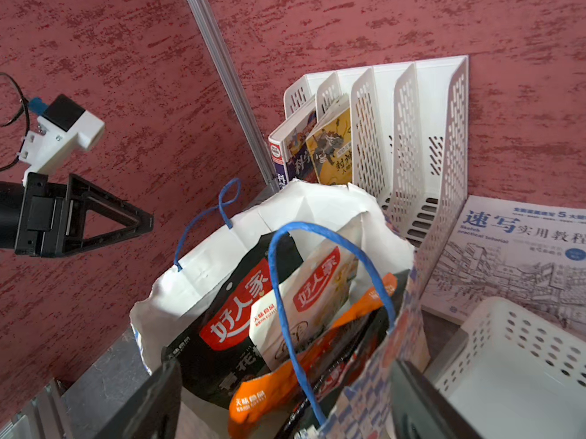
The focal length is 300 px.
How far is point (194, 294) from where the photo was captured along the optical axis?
357 mm

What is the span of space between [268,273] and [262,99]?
22.95 inches

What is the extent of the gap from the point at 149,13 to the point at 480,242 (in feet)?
2.590

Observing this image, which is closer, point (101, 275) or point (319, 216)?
point (319, 216)

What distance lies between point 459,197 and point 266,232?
1.309 feet

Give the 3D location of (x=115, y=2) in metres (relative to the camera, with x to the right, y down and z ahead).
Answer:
(-0.363, -0.414, 0.584)

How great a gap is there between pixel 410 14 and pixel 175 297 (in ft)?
1.689

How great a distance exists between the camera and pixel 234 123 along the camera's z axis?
85.6 cm

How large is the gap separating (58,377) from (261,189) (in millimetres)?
676

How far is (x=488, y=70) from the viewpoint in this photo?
459mm

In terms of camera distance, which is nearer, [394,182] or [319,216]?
[319,216]

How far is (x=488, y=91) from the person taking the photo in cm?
47.7

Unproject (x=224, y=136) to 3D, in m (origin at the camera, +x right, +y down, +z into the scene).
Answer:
(-0.197, -0.221, 0.839)

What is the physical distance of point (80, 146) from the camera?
0.955 ft

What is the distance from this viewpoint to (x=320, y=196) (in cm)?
36.3

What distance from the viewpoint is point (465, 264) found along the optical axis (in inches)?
20.17

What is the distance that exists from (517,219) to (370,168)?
0.264 meters

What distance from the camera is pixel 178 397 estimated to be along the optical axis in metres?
0.096

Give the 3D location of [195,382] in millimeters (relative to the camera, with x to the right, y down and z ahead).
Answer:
(-100, 154, 307)

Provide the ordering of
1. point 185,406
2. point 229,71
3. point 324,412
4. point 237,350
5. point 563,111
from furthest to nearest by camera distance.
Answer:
point 229,71 → point 563,111 → point 237,350 → point 185,406 → point 324,412

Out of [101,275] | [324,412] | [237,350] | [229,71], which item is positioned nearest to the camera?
[324,412]

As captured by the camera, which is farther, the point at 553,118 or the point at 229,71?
the point at 229,71

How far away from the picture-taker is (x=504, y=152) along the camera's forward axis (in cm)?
52.4
